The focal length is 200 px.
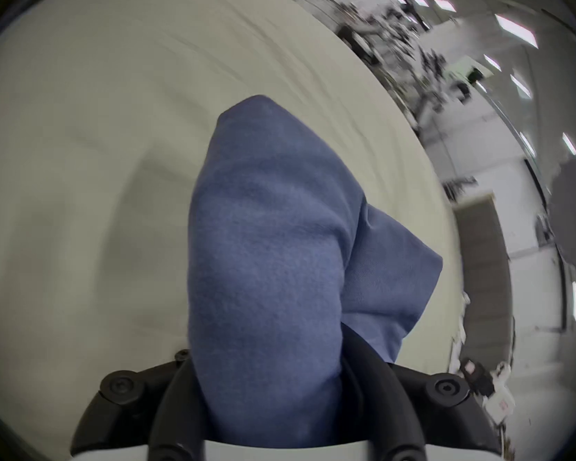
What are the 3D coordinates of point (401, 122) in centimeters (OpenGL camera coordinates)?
(42.1, 39.6, -58.1)

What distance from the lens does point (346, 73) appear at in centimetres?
35.3

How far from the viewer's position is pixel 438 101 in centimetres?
160.4

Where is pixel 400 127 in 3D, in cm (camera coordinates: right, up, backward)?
(37.0, 33.7, -52.5)

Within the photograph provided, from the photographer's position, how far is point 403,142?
0.482 meters

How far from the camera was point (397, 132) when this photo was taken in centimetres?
47.1

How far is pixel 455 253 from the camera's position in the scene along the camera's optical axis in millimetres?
740

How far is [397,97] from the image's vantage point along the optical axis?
3.383 feet

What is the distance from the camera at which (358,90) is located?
0.363 metres

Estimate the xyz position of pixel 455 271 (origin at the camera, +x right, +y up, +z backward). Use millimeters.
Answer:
(743, -186, -657)

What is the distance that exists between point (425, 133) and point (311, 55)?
3.909 metres

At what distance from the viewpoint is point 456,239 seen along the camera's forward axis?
87.7cm

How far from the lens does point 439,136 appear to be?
2.542 m
